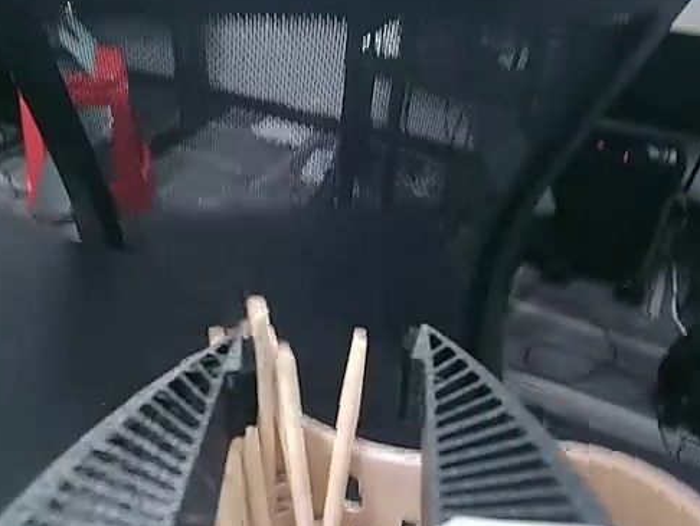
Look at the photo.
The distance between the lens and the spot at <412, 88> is 43.4 cm.
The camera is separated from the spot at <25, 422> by 35.3 cm.
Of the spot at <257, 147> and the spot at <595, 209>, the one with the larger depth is the spot at <595, 209>.
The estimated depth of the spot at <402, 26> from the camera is 38.0 cm.
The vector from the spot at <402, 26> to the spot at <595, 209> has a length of 138.7 cm.
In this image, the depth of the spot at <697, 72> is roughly 145.3 cm.
